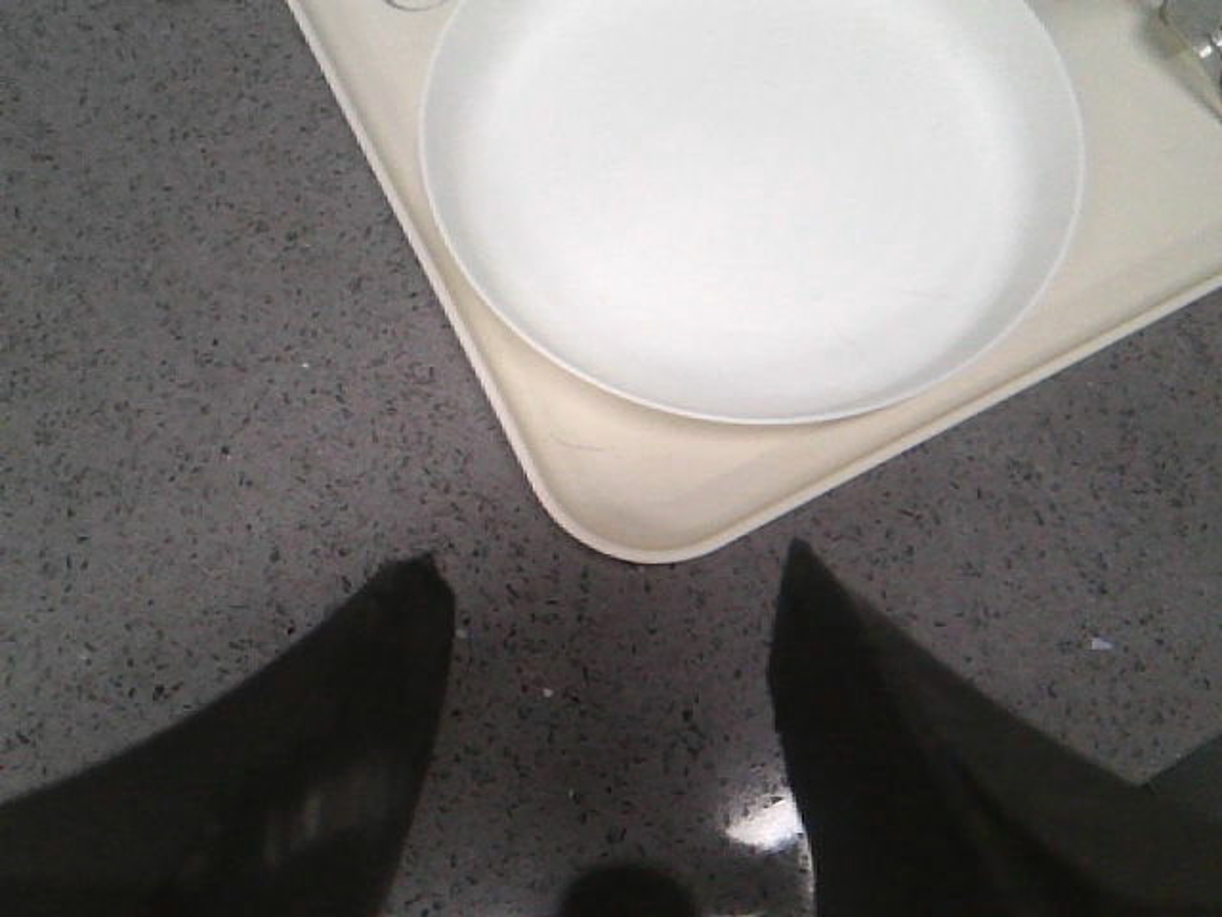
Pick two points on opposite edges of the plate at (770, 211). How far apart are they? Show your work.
Physical span ≈ 17.6 cm
Edge pixels: (434, 212), (1077, 212)
Apparent span = 1077 - 434 = 643 px
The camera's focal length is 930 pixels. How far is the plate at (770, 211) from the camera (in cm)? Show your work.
Depth = focal length · physical span / apparent span = 930 · 17.6 / 643 = 25.5 cm
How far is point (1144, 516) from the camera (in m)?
0.24
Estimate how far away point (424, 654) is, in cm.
11.1
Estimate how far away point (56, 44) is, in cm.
30.0
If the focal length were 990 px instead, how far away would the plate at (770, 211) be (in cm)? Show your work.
Depth = focal length · physical span / apparent span = 990 · 17.6 / 643 = 27.1 cm
